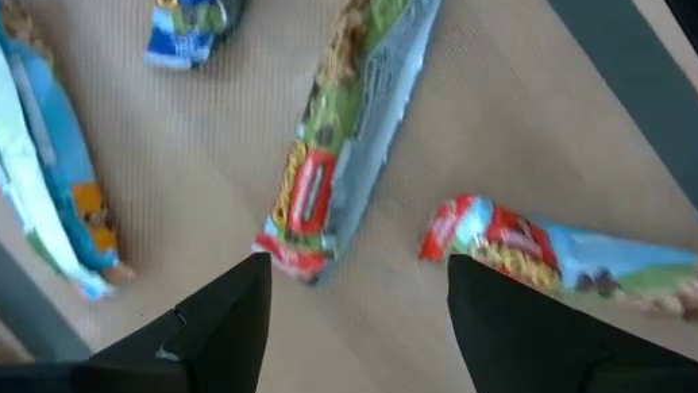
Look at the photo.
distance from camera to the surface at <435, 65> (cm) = 18.0
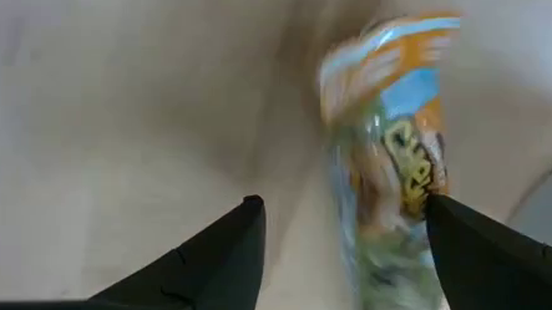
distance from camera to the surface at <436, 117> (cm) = 10.6
